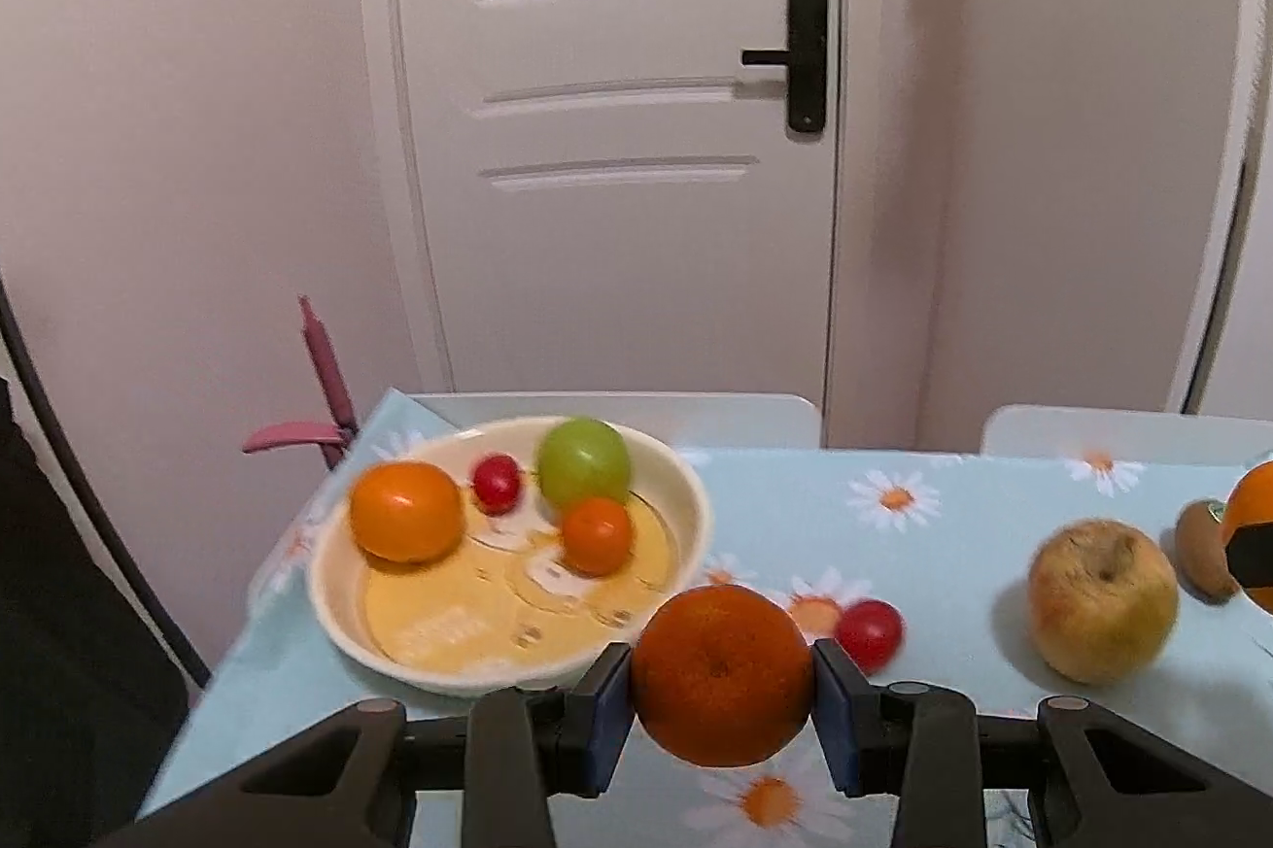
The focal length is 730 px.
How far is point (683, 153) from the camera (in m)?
1.129
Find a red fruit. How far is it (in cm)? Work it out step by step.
Location: (871, 630)
Endpoints: (846, 608), (893, 655)
Size in pixels = √((893 − 846)² + (655 − 608)²) = 66 px
Physical size ≈ 2.8 cm
Distance from the camera = focal length × physical size / size in pixels = 730 × 2.8 / 66 = 31.0 cm
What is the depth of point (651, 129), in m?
1.105
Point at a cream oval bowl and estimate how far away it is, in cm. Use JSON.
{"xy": [666, 482], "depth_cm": 37.8}
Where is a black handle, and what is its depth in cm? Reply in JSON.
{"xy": [807, 56], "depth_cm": 100.4}
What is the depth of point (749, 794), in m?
0.257
